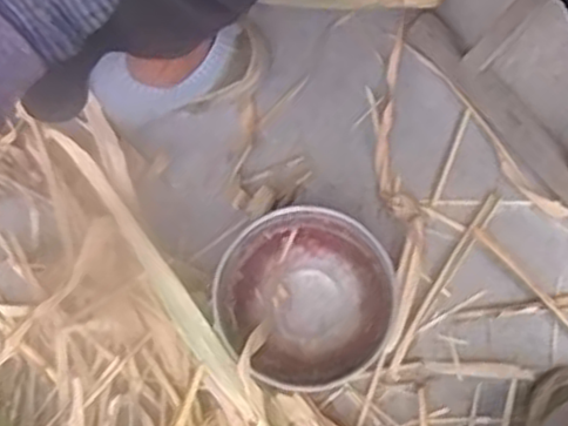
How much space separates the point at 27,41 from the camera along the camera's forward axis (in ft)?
1.031

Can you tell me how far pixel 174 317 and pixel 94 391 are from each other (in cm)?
10.1

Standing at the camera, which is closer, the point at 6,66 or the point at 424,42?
the point at 6,66

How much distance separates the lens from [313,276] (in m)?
0.817

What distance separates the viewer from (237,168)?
33.17 inches

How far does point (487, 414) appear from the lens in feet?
2.618

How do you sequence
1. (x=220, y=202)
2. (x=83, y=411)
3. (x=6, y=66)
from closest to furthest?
(x=6, y=66) → (x=83, y=411) → (x=220, y=202)

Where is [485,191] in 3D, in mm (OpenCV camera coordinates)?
(200, -21, 842)

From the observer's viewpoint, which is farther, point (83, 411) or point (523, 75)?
point (523, 75)

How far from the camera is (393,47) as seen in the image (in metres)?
0.875

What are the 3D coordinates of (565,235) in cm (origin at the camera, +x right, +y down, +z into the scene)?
(27.7, 2.2, 83.5)

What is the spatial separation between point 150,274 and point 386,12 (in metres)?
0.366

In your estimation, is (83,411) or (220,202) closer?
(83,411)

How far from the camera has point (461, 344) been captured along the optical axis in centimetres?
81.4

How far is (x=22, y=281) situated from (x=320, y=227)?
29.7 cm

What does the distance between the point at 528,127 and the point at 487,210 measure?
0.095 meters

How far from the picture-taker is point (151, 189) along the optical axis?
2.699 ft

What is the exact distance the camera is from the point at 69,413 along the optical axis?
0.776 metres

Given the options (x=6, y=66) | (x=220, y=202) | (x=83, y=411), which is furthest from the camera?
(x=220, y=202)

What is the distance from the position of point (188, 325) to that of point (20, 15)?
19.82 inches

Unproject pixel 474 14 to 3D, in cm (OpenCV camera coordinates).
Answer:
(19.5, -20.3, 86.5)

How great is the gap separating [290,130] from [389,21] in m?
0.156

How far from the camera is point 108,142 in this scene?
2.650 ft
